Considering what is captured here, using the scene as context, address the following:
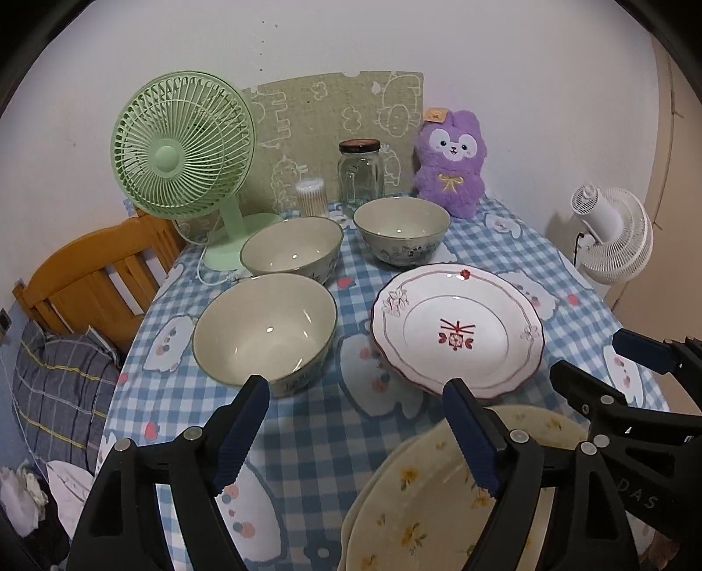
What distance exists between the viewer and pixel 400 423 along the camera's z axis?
0.21m

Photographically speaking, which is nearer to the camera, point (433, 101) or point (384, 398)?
point (384, 398)

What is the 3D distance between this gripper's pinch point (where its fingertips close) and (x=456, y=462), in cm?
10.0

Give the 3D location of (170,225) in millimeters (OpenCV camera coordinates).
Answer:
(-400, -177, 469)

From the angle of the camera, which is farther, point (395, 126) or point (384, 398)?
point (395, 126)

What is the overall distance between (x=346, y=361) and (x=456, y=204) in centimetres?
36.1

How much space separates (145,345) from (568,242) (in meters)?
1.16

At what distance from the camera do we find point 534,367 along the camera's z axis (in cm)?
19.7

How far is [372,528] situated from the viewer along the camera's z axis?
12.2cm

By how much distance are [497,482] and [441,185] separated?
1.562 ft

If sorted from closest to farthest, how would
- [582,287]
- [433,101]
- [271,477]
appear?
[271,477]
[582,287]
[433,101]

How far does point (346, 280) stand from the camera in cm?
35.4

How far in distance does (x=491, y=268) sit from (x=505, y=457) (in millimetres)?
339

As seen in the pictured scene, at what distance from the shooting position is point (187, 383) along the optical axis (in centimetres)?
25.4

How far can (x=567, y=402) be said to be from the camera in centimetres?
9.9

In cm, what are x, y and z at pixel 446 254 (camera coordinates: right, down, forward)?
(13.8, -7.8, 38.2)

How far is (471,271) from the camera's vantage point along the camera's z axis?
0.988 ft

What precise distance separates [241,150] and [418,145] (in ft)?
1.10

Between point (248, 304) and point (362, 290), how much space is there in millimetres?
145

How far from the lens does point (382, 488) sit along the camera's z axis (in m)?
0.14

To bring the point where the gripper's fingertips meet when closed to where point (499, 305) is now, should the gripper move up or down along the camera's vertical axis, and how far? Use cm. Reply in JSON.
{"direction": "up", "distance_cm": 3.7}

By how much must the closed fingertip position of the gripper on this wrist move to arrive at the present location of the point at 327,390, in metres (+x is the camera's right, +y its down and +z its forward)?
(-0.025, 0.043, 0.113)

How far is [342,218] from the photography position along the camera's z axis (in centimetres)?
49.1

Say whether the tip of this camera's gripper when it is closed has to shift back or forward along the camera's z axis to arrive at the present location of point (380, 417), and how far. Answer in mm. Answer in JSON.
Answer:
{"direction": "forward", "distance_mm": 88}

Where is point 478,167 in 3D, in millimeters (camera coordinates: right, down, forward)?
(232, -261, 417)

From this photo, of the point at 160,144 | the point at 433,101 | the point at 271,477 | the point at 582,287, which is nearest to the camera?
the point at 271,477
